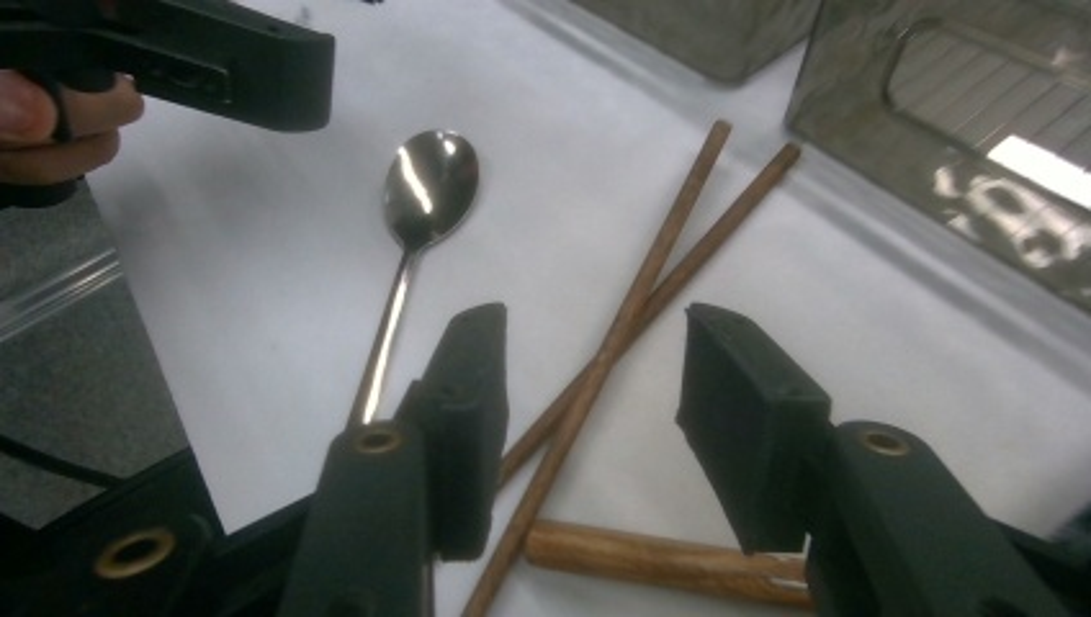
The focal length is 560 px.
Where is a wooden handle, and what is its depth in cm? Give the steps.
Position in the image: (634, 559)
Endpoints: (667, 585), (674, 540)
Apparent size = sqrt((674 - 667)^2 + (585 - 540)^2) = 46 px
Actual size ≈ 1.0 cm
Distance = focal length * actual size / apparent size = 560 * 1.0 / 46 = 12.2 cm
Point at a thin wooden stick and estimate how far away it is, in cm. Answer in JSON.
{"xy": [505, 554], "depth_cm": 14.8}
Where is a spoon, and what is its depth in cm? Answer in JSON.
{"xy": [433, 168], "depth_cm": 21.3}
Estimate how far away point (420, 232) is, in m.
0.208
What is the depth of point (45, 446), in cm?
90.4
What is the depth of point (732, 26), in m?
0.221
